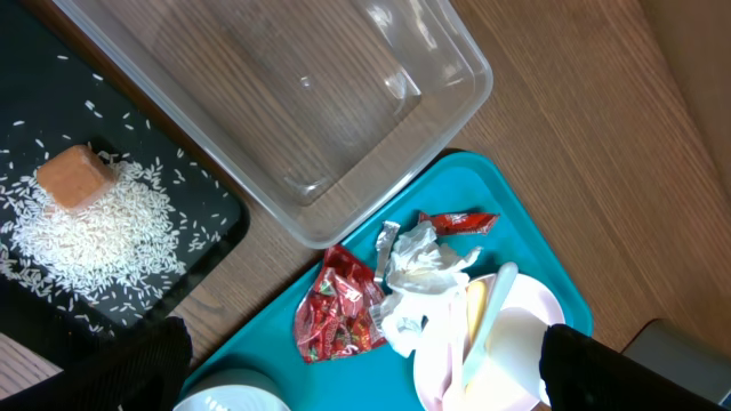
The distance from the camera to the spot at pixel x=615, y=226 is 45cm.
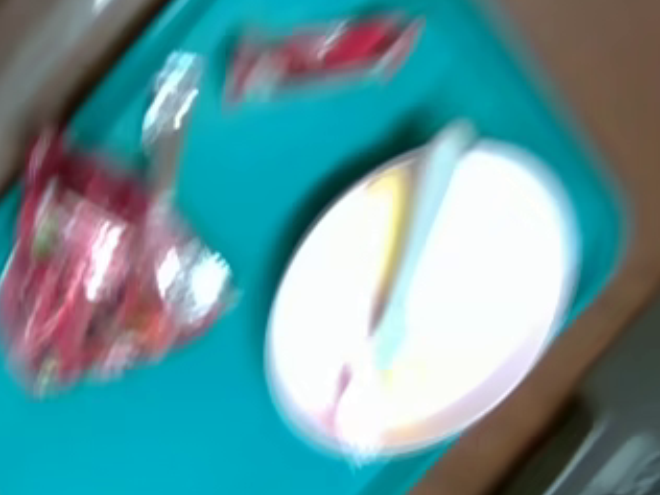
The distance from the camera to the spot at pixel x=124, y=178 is 29cm.
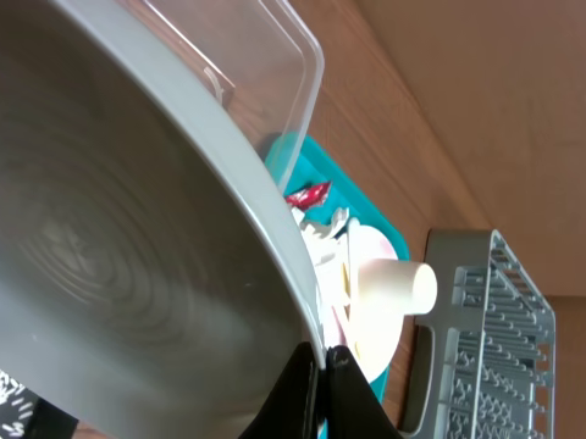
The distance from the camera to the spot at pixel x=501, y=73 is 56cm.
